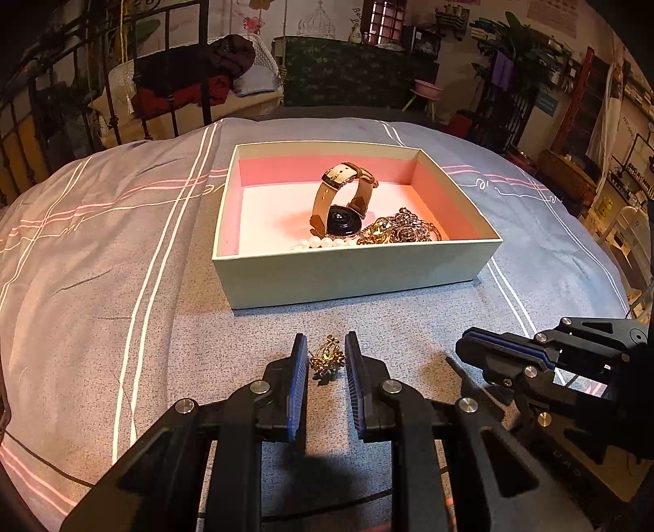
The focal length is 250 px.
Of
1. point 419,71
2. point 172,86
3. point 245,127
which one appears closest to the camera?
point 245,127

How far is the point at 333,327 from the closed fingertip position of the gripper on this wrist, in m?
0.024

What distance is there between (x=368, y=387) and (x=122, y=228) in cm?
28.4

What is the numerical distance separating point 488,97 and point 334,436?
2081mm

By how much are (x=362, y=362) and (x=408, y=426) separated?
0.037 meters

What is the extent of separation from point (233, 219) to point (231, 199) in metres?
0.016

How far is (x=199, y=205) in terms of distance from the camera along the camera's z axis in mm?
229

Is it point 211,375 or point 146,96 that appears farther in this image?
point 146,96

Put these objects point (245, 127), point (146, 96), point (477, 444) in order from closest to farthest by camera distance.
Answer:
1. point (477, 444)
2. point (245, 127)
3. point (146, 96)

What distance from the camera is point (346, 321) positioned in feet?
0.517

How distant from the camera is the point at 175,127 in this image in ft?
2.167

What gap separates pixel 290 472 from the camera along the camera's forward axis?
9.6cm

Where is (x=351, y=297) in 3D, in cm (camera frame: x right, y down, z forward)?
(1.7, 1.5, 17.0)

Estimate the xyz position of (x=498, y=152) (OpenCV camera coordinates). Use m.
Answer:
(1.619, -1.167, 1.741)

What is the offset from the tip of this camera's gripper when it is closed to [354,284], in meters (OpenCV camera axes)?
(0.018, -0.030, 0.028)

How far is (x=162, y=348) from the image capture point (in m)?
0.136

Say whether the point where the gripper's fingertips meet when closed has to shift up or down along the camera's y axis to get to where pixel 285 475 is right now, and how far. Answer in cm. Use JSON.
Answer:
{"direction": "down", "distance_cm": 6.5}

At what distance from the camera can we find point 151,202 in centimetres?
23.4

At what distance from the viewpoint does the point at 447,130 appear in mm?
1737

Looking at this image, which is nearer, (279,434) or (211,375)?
(279,434)

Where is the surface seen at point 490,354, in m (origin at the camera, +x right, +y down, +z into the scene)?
(0.087, 0.042, 0.109)

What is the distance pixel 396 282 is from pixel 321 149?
0.153 meters

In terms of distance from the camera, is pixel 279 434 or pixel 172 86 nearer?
pixel 279 434

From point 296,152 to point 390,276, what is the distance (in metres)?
0.155

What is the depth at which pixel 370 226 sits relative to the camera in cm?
21.9

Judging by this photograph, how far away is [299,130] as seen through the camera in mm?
357

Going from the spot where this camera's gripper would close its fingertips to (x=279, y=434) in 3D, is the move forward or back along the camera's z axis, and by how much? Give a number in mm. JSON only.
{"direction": "back", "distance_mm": 66}
